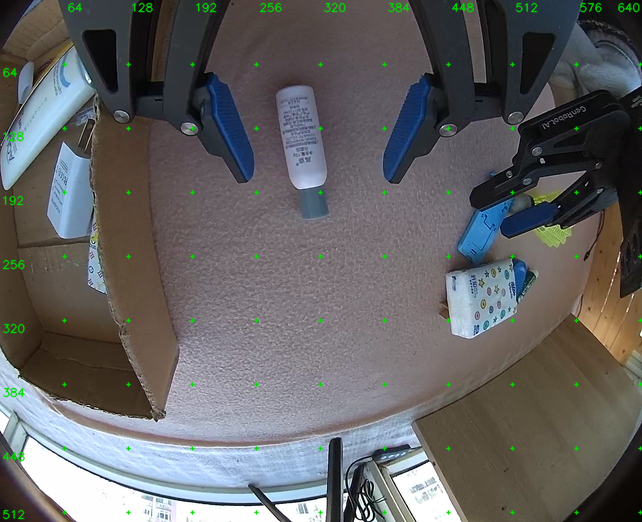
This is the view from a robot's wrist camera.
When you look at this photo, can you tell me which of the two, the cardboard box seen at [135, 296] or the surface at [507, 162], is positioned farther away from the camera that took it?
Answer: It's the surface at [507, 162].
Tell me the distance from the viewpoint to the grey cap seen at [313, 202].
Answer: Its depth is about 12.8 cm.
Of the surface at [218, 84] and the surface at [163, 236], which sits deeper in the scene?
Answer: The surface at [163, 236] lies farther out.
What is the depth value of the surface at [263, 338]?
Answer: I'd say 15.9 cm.
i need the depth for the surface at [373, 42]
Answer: 12.3 cm or so.
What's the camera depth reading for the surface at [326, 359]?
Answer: Roughly 17.8 cm.
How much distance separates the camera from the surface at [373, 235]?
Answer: 15.9 cm.
